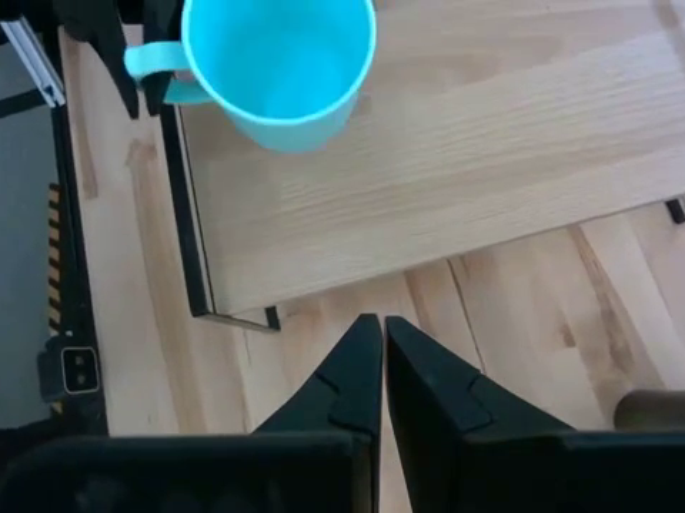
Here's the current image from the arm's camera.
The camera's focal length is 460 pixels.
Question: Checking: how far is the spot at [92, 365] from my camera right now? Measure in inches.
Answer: 17.7 in.

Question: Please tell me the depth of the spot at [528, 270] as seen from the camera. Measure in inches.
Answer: 17.3 in.

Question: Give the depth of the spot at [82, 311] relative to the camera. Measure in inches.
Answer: 19.1 in.

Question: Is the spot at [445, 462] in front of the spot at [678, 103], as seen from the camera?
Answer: Yes.

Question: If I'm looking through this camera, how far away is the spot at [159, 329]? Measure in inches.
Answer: 18.5 in.

